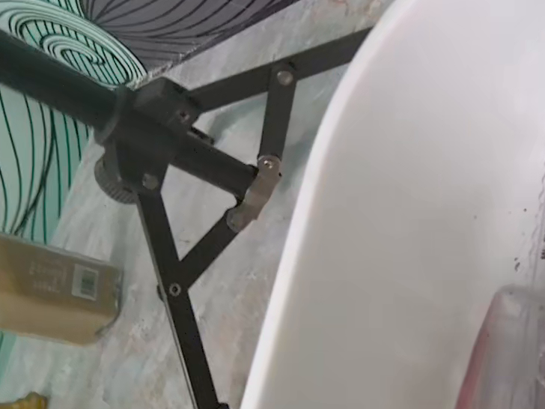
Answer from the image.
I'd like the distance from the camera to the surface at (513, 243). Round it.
5 inches
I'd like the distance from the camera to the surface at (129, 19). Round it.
18 inches
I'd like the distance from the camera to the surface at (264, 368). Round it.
4 inches
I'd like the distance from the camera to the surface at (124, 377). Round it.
12 inches
